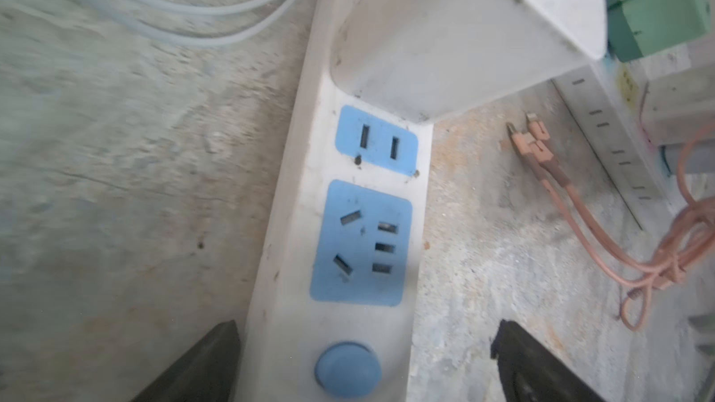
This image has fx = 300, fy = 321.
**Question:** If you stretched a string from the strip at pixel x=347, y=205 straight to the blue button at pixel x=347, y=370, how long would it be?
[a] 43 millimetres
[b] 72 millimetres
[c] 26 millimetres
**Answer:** [a]

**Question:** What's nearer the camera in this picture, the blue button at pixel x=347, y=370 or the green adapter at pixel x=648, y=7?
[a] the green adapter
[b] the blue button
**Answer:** [b]

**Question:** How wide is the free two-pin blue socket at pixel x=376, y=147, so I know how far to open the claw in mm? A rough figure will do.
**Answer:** 15 millimetres.

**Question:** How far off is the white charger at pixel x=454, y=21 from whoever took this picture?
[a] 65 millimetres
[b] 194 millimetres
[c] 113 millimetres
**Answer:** [a]

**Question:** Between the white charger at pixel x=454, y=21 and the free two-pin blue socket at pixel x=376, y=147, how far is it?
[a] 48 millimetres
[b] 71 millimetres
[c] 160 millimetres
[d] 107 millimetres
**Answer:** [a]

